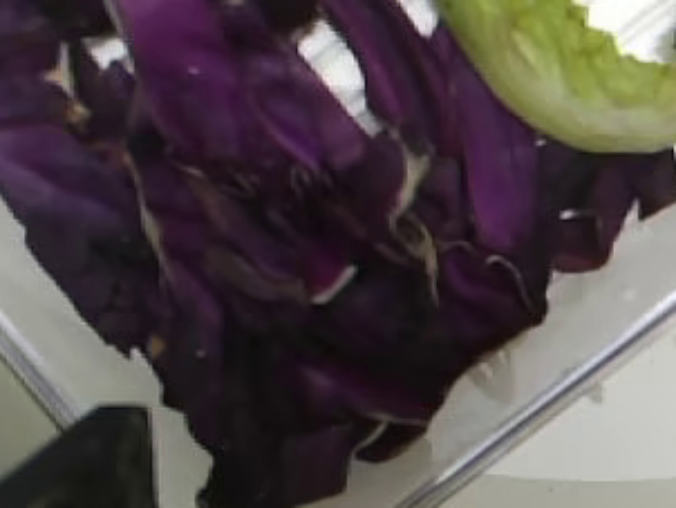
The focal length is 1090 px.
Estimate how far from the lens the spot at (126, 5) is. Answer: About 19.5 cm from the camera.
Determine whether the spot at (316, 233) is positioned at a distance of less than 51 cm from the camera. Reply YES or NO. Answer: YES
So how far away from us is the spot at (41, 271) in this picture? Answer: The depth is 22.6 cm.
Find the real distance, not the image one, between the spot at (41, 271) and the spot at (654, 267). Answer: Around 12.5 cm, point to point.
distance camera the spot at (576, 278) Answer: It's 22.5 cm away.
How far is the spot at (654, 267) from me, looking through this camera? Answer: 22.4 cm.
